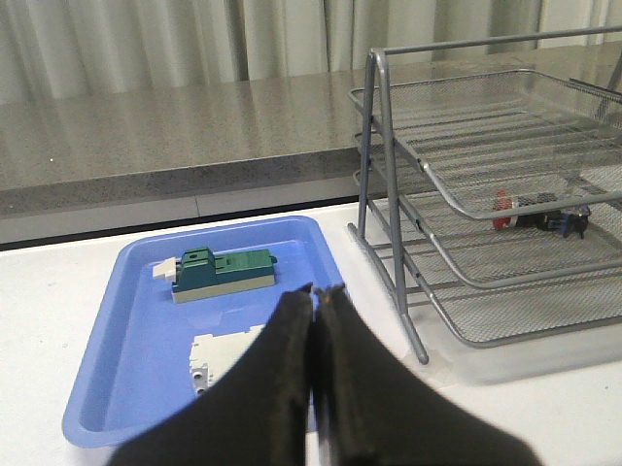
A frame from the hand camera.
how far away is point [108, 365] from the rack @ [458, 107]
Use cm. Just the number.

52.1

In this image, is the white block @ [219, 354] over 30cm away from the camera? (Y/N)

Y

How long would a straight line from point [421, 333] to the green block @ [223, 273] be, in cm? Just the number.

23.0

Out of point [478, 30] and the green block @ [223, 273], which one is the farther away?

point [478, 30]

How far off is the button @ [552, 220] from whoever took this picture, in cm? Just the number.

58.0

How far does the camera sit from point [561, 342], in cm? Just the number.

45.3

Which is the more faraway one, the flat blue tray @ [137, 290] or point [108, 365]?

flat blue tray @ [137, 290]

